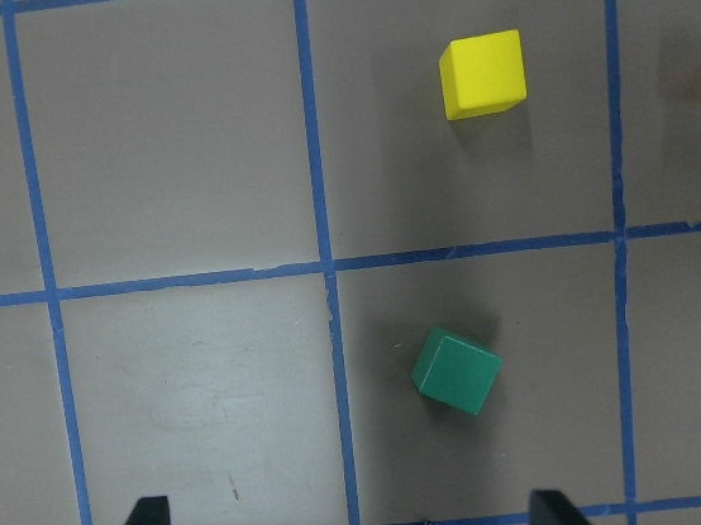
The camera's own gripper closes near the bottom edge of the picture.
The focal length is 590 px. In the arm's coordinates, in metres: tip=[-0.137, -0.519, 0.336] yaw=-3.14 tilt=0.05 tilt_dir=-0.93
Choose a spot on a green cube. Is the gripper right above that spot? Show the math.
Green cube: pixel (454, 372)
Spot straight below the gripper: (330, 334)
Gap right in the picture ≈ 0.095 m
Gap up in the picture ≈ -0.024 m
Picture right, in the arm's axes = (cos(yaw), sin(yaw)) = (cos(-3.14), sin(-3.14)) = (-1.000, -0.002)
Picture up, in the arm's axes = (-sin(yaw), cos(yaw)) = (0.002, -1.000)
Move = gap right × picture right + gap up × picture up = 0.095 × (-1.000, -0.002) + (-0.024) × (0.002, -1.000) = (-0.095, 0.024) m
Goal = tip + move = (-0.137, -0.519) + (-0.095, 0.024) = (-0.232, -0.495) m
Distance to move = √((-0.095)² + 0.024²) = 0.098 m
Lined up (within 0.02 m)? 0.098 ≥ 0.02, so no
